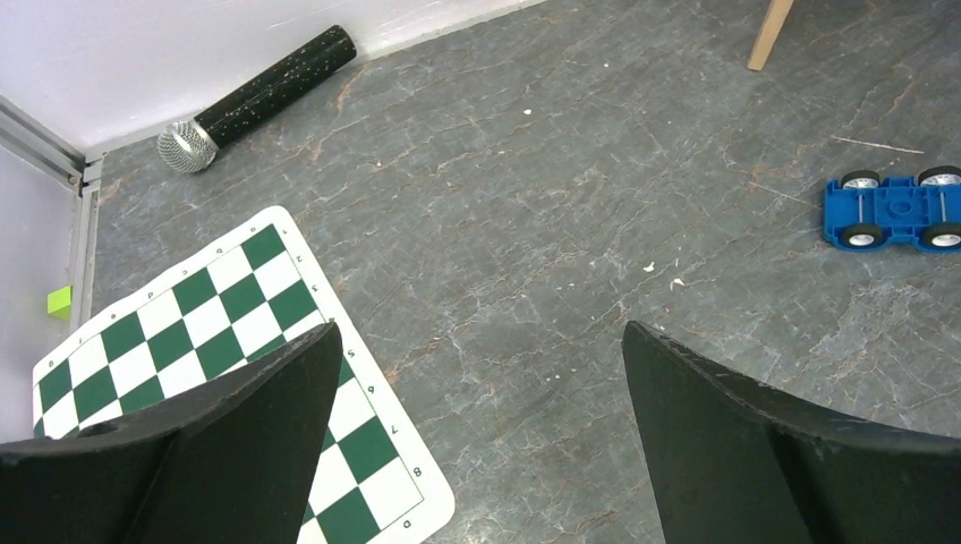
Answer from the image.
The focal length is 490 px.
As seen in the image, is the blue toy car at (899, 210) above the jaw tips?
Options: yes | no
yes
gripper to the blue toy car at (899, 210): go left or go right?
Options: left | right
right
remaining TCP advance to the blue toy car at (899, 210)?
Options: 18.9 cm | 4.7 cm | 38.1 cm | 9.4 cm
18.9 cm
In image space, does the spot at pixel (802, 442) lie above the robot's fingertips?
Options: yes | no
no
